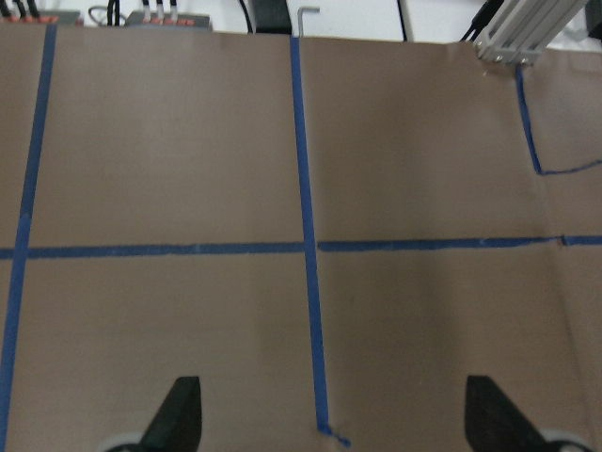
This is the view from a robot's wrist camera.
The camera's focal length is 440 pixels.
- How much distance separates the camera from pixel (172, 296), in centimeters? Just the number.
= 36.2
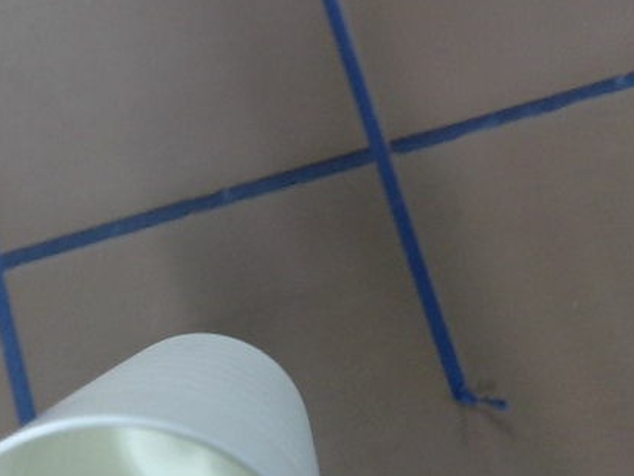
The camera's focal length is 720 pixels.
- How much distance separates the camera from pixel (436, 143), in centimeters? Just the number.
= 45.9
